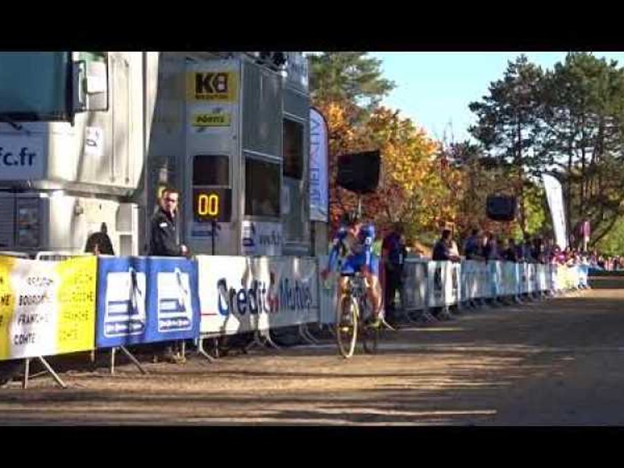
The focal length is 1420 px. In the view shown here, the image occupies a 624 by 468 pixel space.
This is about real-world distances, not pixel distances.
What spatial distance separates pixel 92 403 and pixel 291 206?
8128 millimetres

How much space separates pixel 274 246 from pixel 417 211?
144 ft

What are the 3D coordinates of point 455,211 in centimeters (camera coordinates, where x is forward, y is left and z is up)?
(6381, -646, 100)

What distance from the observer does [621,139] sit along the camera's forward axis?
74005mm

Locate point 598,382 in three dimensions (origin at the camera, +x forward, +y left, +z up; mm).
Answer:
(13098, -2638, -1368)

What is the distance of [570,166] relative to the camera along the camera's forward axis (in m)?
74.4

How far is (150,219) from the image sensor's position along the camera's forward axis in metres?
15.7

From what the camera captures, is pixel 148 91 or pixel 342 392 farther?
pixel 148 91

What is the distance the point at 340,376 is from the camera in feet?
45.7

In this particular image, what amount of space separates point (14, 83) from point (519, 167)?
59.8 metres

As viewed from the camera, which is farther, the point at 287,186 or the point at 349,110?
the point at 349,110

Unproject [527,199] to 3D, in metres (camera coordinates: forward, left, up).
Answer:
(72.35, -10.97, 1.77)

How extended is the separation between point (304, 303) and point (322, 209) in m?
2.53

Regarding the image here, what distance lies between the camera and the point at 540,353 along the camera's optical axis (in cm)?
1682

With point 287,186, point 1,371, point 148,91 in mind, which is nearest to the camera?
point 1,371

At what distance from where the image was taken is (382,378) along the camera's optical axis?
1369 cm

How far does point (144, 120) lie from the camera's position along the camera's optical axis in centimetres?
1592

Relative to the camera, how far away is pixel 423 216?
62456 mm

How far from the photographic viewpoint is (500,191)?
66.3 metres

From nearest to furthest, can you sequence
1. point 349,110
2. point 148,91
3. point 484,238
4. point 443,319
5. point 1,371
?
point 1,371
point 148,91
point 443,319
point 484,238
point 349,110

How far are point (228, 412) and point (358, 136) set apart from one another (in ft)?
177

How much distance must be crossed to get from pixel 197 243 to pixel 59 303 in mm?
4448

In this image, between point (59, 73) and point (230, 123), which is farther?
point (230, 123)
